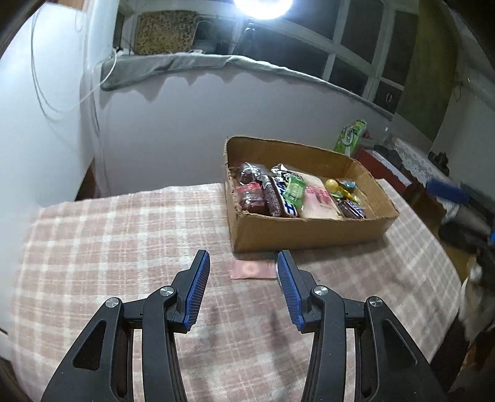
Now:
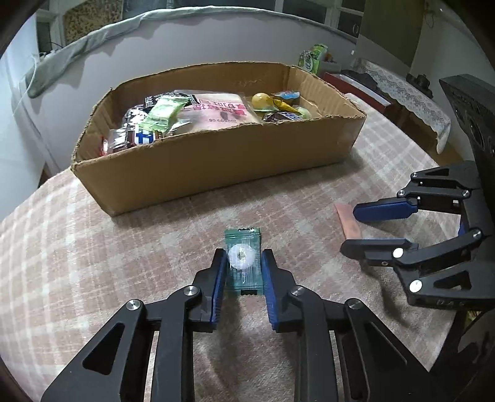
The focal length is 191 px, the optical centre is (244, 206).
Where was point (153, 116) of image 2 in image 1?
[291, 193]
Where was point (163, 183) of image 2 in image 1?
[289, 240]
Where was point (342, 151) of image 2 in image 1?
[379, 235]
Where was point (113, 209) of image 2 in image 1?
[241, 248]
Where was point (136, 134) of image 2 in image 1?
[285, 204]
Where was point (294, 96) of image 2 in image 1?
[351, 185]
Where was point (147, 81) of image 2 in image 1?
[255, 143]
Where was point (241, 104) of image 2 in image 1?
[326, 191]
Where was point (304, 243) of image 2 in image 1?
[355, 289]
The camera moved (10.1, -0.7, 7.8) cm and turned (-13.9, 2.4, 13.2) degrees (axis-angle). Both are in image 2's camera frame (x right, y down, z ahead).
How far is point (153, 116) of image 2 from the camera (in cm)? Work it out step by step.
Same point in image 1: (291, 193)
Lens distortion: too large to triangulate
Estimated depth ≈ 12.0 cm
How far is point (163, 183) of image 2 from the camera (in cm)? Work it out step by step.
Same point in image 1: (289, 240)
Lens distortion: too large to triangulate
Estimated depth ≈ 12.8 cm
